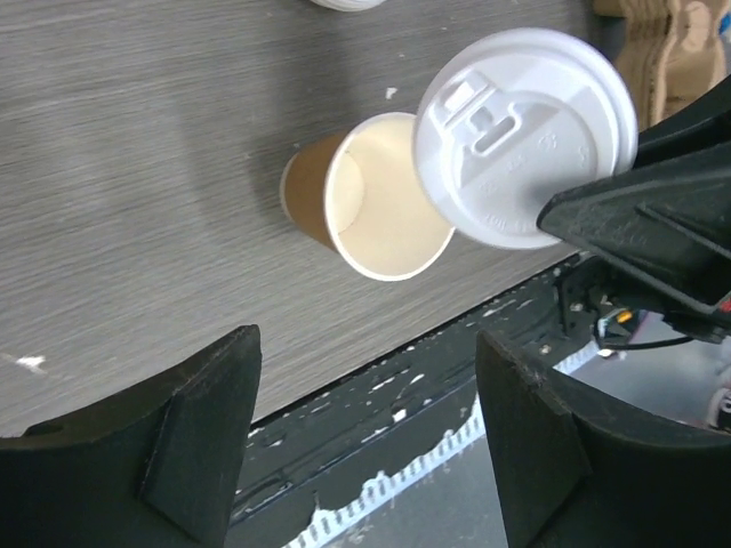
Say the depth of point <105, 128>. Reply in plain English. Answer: From the lens, point <105, 128> is about 0.266 meters away.
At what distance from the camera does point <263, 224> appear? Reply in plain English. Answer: The depth of point <263, 224> is 0.322 meters.
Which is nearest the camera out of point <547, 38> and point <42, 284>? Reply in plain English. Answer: Weighing point <547, 38> against point <42, 284> for camera distance, the nearer is point <547, 38>.
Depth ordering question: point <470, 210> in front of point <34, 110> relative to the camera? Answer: yes
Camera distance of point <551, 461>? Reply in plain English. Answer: From the lens, point <551, 461> is about 0.084 meters away.
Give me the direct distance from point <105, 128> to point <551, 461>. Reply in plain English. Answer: The actual distance between point <105, 128> and point <551, 461> is close to 0.273 meters.
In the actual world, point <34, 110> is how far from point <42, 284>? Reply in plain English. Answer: Between point <34, 110> and point <42, 284>, the distance is 0.090 meters.
